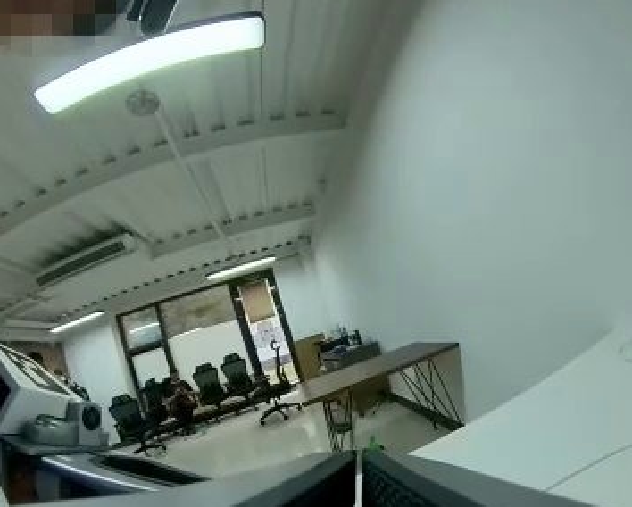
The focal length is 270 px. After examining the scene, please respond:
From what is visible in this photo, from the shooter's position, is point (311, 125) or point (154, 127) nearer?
point (154, 127)

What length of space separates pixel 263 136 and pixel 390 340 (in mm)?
2101

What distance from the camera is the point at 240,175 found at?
2.93m

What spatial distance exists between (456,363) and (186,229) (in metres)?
3.63

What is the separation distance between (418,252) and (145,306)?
182.15 inches

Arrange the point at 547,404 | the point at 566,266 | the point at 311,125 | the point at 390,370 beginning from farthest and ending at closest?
the point at 311,125
the point at 390,370
the point at 566,266
the point at 547,404

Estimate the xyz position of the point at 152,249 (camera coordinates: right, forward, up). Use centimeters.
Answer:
(-229.6, 370.9, 14.3)

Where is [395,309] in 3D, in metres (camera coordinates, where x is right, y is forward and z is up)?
(0.653, 2.139, -0.452)

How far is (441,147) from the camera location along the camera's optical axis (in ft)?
4.22

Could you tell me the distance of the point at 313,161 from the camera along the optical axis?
3015 millimetres

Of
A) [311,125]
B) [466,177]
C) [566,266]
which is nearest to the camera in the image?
[566,266]

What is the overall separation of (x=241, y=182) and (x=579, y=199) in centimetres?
298.2

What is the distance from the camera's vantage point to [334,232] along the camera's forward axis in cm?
332.9

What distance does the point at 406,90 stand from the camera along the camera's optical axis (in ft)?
4.82

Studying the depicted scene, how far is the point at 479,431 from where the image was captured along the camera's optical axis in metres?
0.40

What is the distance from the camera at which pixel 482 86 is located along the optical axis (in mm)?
949

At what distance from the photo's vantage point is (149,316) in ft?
14.39

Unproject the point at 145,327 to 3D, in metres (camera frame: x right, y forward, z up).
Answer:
(-2.998, 4.333, -1.132)

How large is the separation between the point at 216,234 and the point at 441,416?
3.57 m

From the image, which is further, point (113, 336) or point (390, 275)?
point (113, 336)

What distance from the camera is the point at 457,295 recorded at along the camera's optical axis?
4.414 ft

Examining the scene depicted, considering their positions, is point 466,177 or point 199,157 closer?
point 466,177

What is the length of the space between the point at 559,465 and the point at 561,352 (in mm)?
790
